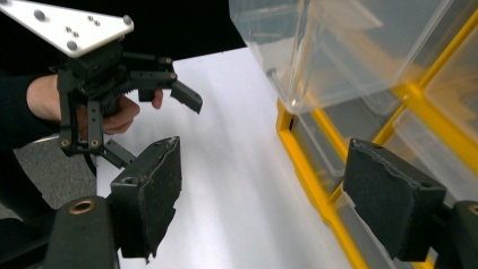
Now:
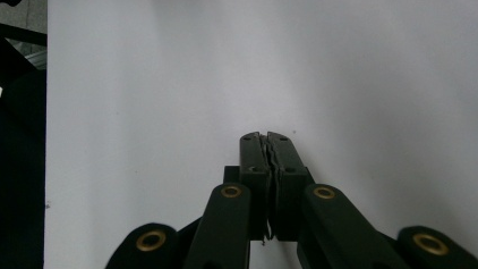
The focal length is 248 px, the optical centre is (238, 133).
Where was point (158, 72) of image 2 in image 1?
[162, 249]
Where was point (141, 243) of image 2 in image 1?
on the gripper
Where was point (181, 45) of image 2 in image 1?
[174, 234]
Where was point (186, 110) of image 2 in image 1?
out of view
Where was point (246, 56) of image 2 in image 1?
[204, 243]
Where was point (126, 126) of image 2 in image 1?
out of view
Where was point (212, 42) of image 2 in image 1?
[189, 234]
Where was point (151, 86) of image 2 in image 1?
[158, 257]
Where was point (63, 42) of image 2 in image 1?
hidden
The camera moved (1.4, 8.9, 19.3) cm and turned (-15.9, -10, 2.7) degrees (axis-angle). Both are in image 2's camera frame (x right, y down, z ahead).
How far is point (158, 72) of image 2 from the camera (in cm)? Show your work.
Same point in image 1: (162, 249)
Lens distortion: small
Corrected for the turn = (162, 249) rotated by (15.9, 10, -2.7) degrees = (215, 173)
Shift in y = 173 - 72 = 101 px
Pixels from centre = 173 - 133 = 40 px
Depth = (focal length * move down - pixels from centre * move ahead) / shift = (248 * 8.9 - 40 * 19.3) / 101 = (2207.2 - 772) / 101 = 1435.2 / 101 = 14.2 cm
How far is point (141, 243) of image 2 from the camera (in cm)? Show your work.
Same point in image 1: it moves with the camera, so can't triangulate
Depth ≈ 5.1 cm
